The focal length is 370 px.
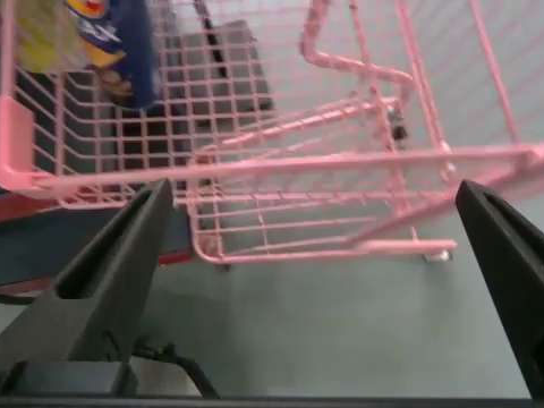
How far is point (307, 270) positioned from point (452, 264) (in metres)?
0.370

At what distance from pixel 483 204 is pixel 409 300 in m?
0.907

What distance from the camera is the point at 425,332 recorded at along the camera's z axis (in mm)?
911

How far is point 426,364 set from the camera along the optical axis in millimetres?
895

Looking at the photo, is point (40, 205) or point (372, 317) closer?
point (40, 205)

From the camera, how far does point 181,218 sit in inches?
34.23

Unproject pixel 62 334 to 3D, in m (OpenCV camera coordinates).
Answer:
(-0.038, 0.024, 0.068)

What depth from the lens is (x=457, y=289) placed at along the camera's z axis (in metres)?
0.928

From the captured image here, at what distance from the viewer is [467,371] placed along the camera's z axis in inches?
34.97

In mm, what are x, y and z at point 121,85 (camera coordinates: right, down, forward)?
(-145, -115, 367)

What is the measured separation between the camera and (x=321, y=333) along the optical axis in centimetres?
92.2

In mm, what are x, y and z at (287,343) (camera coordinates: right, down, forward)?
(38, 346, 923)

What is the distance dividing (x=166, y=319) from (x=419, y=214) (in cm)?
76.8

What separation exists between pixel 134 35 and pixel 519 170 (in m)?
0.309

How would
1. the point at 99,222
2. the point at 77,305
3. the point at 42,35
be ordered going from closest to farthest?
the point at 77,305 → the point at 42,35 → the point at 99,222

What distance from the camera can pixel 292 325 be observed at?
3.051 ft

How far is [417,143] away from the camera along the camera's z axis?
40.76 inches

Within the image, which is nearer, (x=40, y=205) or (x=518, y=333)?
(x=518, y=333)

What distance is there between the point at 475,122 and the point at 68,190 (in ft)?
3.458

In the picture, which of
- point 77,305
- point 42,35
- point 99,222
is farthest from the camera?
point 99,222

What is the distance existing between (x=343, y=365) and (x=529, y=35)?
1.077 meters

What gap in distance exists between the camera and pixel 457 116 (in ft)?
3.388

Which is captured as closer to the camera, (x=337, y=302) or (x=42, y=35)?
(x=42, y=35)
